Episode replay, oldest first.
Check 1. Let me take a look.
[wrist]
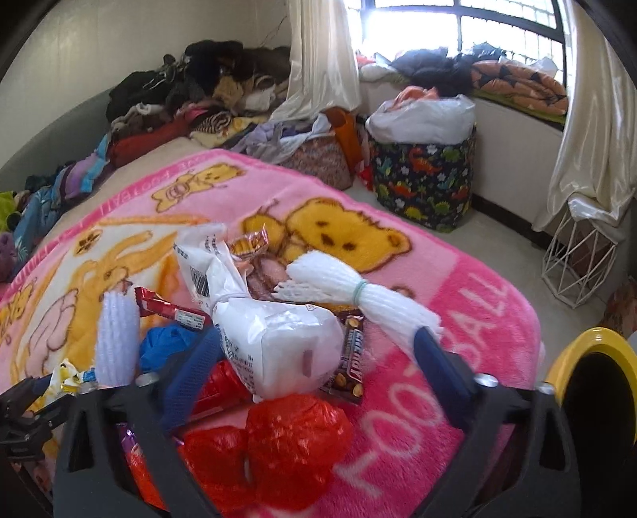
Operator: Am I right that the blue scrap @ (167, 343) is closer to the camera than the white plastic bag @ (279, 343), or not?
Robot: No.
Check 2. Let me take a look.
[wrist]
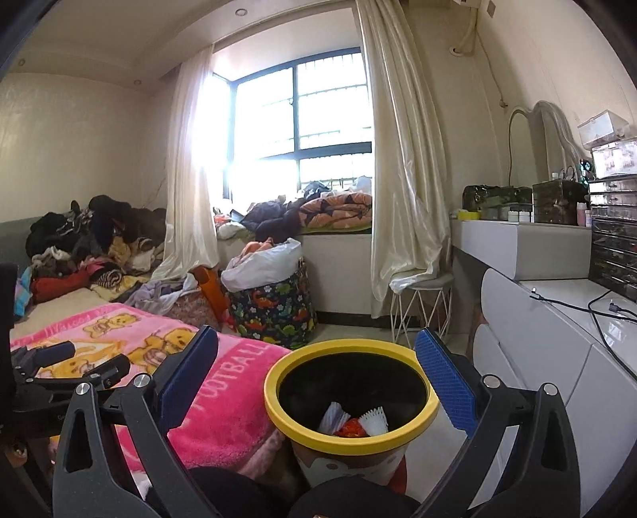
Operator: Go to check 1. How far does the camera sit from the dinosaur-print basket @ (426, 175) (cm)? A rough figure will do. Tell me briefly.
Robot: 91 cm from the camera.
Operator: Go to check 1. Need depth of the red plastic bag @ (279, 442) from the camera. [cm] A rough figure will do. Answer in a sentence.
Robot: The red plastic bag @ (279, 442) sits about 9 cm away.
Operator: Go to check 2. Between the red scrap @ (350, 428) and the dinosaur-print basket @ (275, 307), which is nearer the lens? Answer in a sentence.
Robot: The red scrap is the nearer one.
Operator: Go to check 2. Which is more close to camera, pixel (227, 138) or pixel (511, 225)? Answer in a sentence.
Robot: I'd say pixel (511, 225).
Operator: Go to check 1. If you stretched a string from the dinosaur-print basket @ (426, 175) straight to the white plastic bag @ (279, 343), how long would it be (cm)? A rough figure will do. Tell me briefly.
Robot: approx 101 cm
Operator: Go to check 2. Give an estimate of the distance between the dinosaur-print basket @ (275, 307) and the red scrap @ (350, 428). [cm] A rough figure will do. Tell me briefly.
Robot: About 97 cm, straight-line.
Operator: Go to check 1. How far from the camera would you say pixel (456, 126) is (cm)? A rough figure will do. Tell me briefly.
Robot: About 75 cm.
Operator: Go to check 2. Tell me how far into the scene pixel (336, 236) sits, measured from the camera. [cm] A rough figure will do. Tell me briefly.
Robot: Looks like 161 cm.
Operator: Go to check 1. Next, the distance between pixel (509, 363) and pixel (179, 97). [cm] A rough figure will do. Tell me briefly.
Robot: approx 178 cm
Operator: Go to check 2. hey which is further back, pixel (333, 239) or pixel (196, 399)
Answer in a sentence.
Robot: It would be pixel (333, 239).
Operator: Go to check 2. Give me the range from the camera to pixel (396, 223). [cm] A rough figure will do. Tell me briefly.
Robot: 137 cm or so.
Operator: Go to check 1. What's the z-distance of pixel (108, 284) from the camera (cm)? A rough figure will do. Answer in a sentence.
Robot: The camera is 24 cm from pixel (108, 284).
